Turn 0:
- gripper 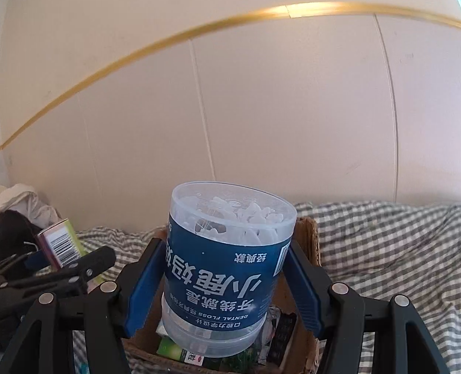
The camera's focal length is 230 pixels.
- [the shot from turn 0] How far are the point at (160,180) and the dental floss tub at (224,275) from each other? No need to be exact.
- About 487 millimetres.
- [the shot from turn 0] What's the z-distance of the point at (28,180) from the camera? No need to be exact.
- Depth: 764 millimetres.
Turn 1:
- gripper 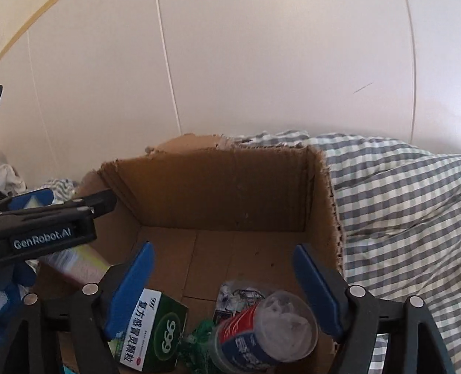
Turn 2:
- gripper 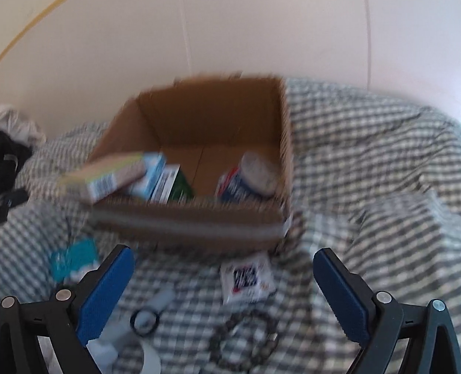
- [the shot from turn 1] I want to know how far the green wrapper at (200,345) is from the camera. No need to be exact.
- The camera is 190 millimetres from the green wrapper at (200,345).
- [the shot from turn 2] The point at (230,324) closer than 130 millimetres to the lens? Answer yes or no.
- No.
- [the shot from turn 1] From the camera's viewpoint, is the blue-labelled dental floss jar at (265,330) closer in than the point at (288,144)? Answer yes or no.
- Yes.
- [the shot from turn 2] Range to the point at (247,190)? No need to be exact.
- It's roughly 260 millimetres from the lens.
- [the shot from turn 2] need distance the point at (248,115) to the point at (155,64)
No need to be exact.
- Best guess: 283 millimetres.
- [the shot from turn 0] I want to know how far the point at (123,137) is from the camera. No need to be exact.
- About 529 millimetres from the camera.
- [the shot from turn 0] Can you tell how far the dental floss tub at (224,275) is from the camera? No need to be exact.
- About 87 millimetres.
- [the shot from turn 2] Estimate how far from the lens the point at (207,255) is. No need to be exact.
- Around 322 millimetres.
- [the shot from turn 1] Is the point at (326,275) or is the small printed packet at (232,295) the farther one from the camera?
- the small printed packet at (232,295)
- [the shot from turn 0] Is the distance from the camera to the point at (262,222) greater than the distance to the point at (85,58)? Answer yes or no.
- No.
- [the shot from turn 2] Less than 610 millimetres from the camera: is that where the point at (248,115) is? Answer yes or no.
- Yes.
